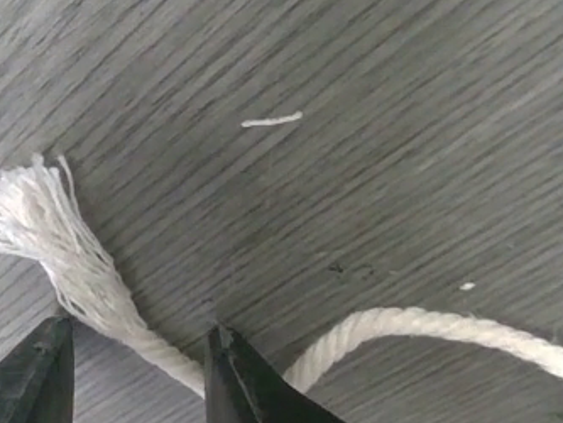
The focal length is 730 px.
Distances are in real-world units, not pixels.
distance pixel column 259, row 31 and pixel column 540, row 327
3 inches.
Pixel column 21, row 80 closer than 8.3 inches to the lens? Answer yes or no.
Yes.
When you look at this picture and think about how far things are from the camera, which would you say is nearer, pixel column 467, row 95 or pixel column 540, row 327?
Pixel column 467, row 95.
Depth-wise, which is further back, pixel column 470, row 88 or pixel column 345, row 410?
Pixel column 345, row 410.
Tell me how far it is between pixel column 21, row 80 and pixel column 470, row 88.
3 inches.
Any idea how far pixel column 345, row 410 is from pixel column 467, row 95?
3 inches.
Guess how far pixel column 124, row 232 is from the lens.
5 inches.
